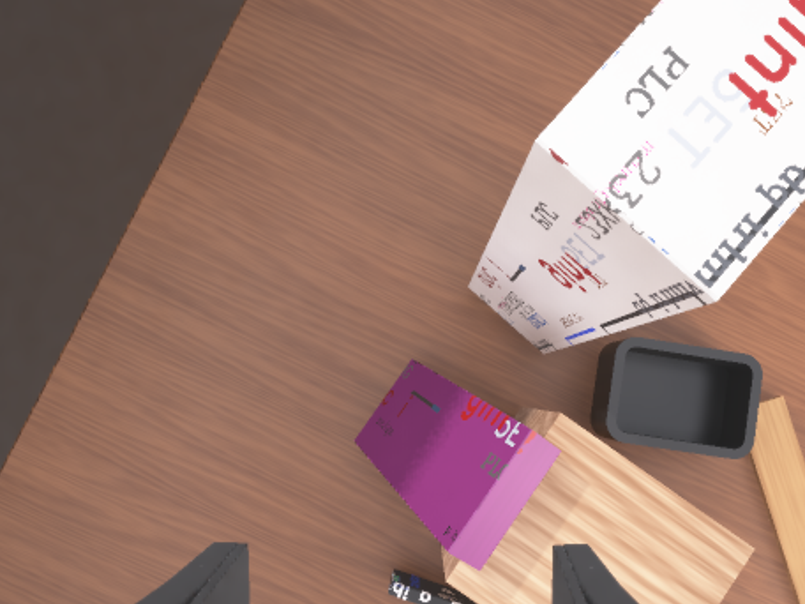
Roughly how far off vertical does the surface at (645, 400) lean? 90 deg
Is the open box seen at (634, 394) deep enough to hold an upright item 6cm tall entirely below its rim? No
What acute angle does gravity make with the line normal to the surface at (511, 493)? 25 deg
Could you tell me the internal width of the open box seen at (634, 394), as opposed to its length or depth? 4cm
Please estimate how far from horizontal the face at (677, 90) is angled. 0 deg
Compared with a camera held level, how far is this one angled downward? 83 deg
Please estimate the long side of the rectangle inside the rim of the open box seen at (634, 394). 7cm
